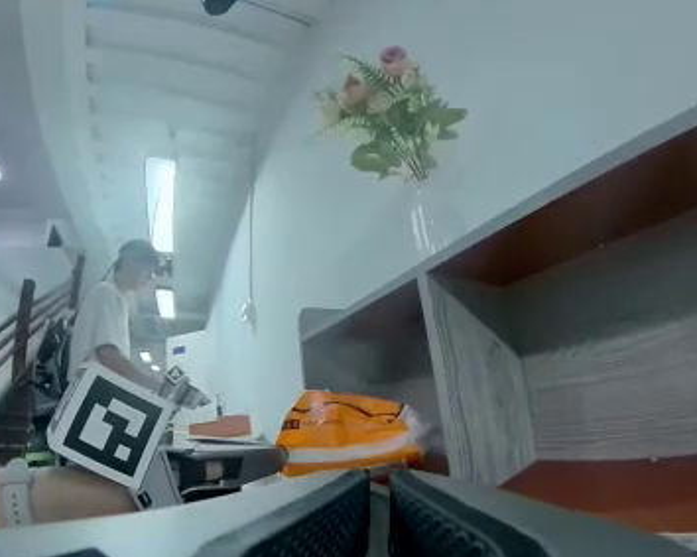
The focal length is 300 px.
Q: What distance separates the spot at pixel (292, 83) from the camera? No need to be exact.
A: 136 centimetres
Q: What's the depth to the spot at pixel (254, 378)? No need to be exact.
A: 141 centimetres
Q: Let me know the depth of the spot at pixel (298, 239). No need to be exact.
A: 98 centimetres
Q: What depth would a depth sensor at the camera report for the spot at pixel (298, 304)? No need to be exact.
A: 93 centimetres
